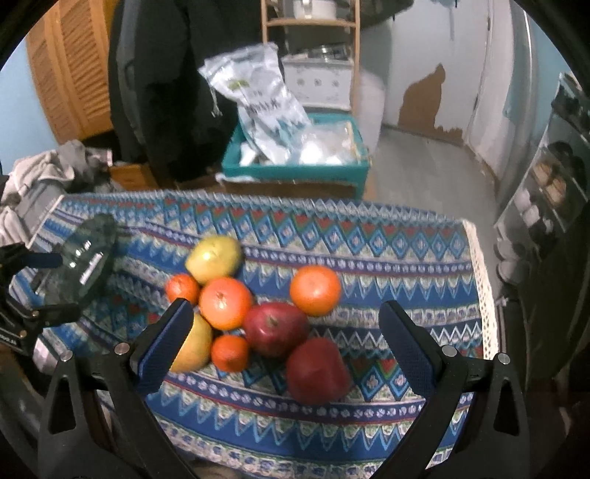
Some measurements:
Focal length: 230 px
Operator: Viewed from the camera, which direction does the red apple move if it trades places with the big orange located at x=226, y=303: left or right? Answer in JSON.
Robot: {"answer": "left"}
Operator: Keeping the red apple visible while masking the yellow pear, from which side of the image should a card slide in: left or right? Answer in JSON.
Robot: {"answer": "left"}
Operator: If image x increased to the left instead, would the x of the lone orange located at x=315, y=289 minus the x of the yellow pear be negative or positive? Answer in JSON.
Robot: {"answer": "negative"}
